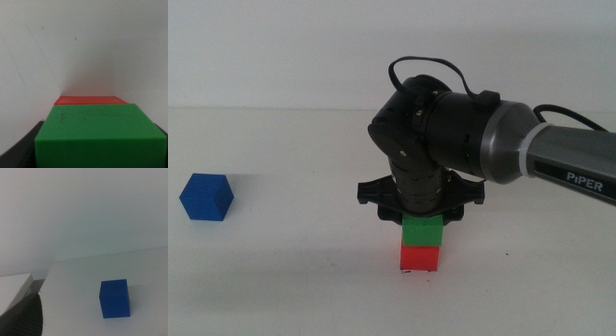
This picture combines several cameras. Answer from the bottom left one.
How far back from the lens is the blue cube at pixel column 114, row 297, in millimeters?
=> About 371 millimeters.
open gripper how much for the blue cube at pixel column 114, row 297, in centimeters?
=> Somewhere near 5.1 centimeters.
